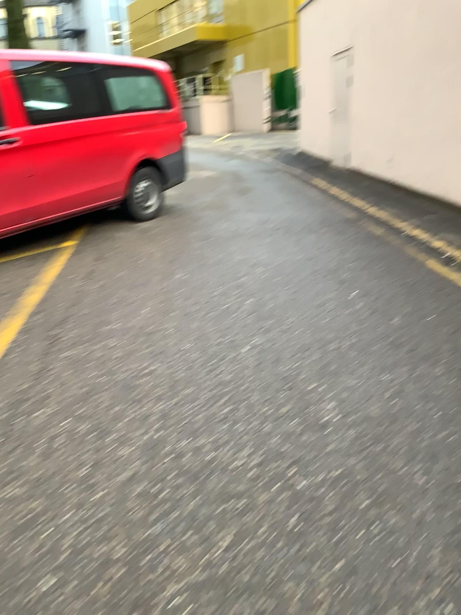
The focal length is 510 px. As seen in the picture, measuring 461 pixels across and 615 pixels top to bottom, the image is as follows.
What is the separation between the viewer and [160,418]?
7.73 feet

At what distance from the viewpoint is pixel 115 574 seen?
1.56 meters

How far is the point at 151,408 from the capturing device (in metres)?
2.43

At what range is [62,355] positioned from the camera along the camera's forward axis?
2963mm

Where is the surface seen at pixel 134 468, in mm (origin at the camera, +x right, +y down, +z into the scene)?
(-377, 665, 2020)

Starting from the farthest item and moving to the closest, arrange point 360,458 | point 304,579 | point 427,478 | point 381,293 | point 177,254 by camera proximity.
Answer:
point 177,254 > point 381,293 > point 360,458 > point 427,478 > point 304,579

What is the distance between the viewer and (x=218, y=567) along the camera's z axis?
5.17 feet

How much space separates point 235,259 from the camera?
15.7ft

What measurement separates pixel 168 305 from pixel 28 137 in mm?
2326

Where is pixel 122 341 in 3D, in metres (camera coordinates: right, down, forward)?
(-0.66, 0.25, 3.14)

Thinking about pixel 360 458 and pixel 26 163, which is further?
pixel 26 163

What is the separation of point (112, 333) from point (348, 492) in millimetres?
1870

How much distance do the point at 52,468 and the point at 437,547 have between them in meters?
1.42

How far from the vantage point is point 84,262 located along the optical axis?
4.75 meters

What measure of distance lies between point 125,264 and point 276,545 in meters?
3.44

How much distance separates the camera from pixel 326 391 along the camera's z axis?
254 cm

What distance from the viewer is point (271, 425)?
2277 mm

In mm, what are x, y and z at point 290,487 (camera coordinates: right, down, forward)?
(228, 696, 1899)

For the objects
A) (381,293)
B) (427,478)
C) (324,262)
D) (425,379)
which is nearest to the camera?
(427,478)

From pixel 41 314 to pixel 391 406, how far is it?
7.88 feet

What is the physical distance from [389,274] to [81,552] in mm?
3404

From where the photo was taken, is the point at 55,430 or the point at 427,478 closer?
the point at 427,478

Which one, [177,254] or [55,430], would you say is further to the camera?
[177,254]
